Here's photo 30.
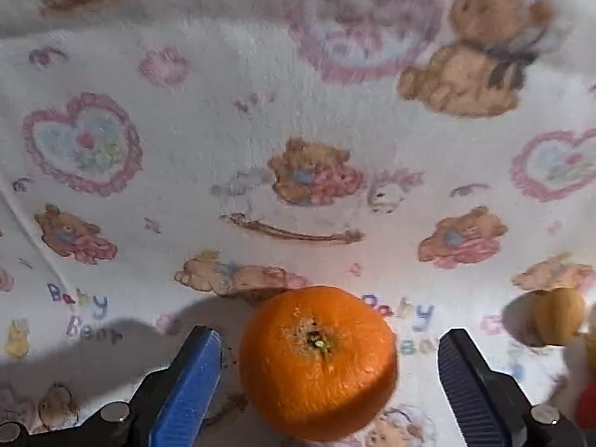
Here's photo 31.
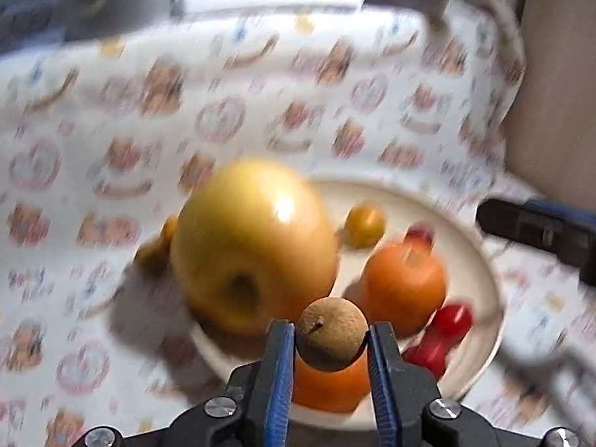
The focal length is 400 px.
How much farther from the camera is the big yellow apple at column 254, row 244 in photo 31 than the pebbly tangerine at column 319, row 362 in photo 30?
0.068 meters
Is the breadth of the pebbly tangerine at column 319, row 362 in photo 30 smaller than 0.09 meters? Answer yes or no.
yes
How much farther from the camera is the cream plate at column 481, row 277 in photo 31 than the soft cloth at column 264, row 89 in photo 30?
0.175 meters
